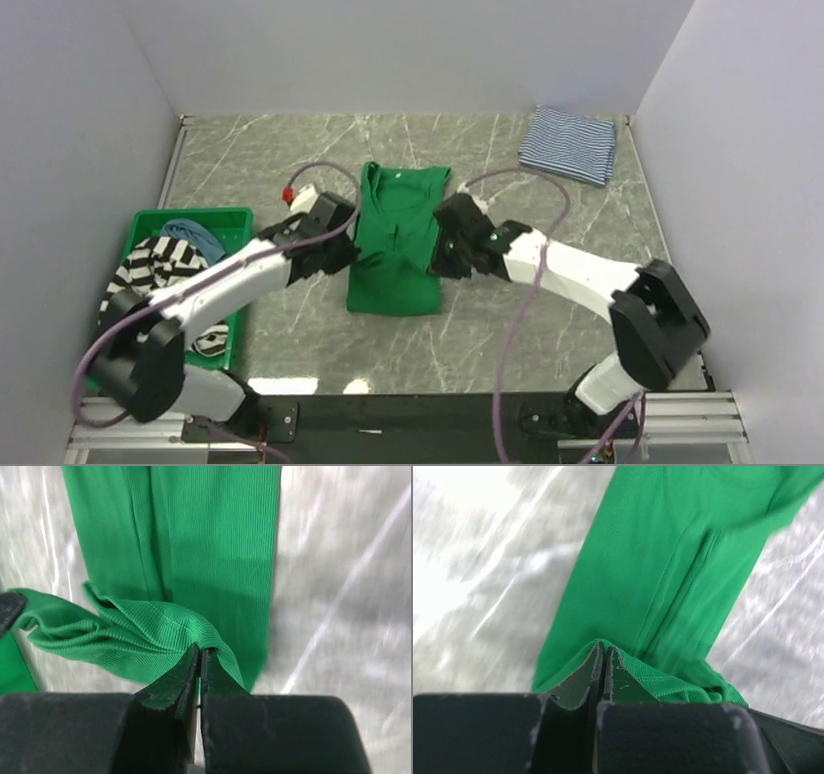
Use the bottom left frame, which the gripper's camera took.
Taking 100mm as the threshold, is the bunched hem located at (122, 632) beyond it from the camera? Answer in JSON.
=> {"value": true}
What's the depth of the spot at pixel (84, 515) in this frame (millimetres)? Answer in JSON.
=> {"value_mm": 233}
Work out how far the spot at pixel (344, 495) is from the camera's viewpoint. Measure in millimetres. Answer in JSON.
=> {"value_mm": 151}
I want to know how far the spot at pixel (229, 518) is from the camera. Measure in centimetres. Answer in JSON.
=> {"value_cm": 17.9}
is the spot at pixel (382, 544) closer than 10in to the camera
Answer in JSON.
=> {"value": true}
